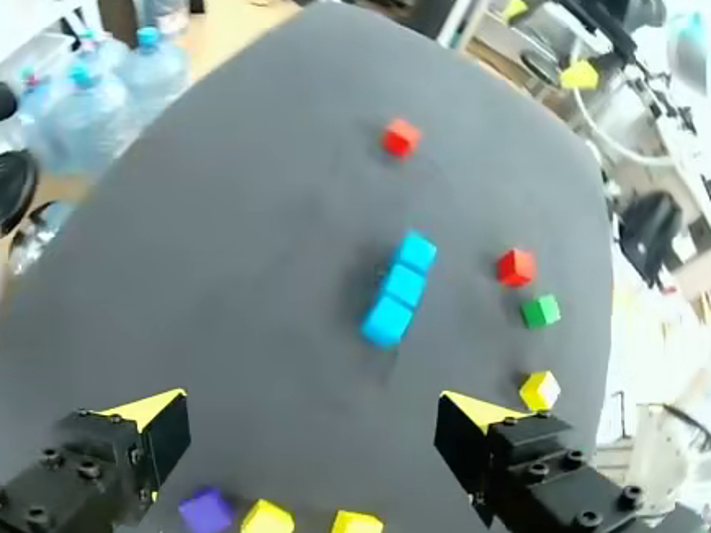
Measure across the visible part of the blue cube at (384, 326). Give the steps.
Actual span ≈ 4.1 cm
Edge pixels: (373, 344), (399, 304)
Span in pixels = √((399 - 373)² + (344 - 304)²) = 48 px
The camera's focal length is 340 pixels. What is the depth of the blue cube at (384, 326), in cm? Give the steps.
Distance = focal length · actual span / span in pixels = 340 · 4.1 / 48 = 29.0 cm
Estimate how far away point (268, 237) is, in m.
0.319
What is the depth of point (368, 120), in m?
0.409
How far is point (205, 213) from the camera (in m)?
0.317
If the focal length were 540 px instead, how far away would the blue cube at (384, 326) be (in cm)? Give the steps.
Distance = focal length · actual span / span in pixels = 540 · 4.1 / 48 = 46.1 cm
